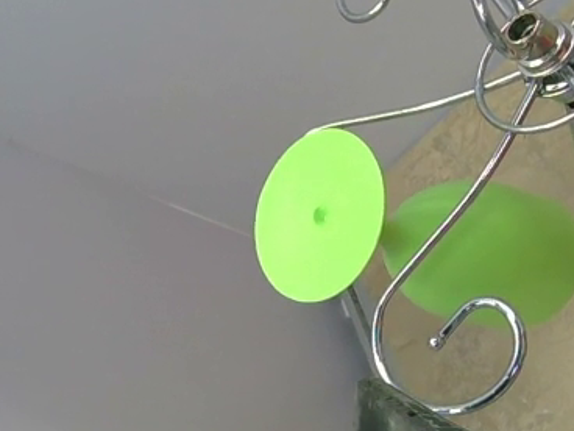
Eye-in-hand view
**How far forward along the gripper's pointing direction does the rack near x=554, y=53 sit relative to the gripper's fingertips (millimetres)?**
108 mm

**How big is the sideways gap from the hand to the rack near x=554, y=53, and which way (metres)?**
Right by 0.123 m

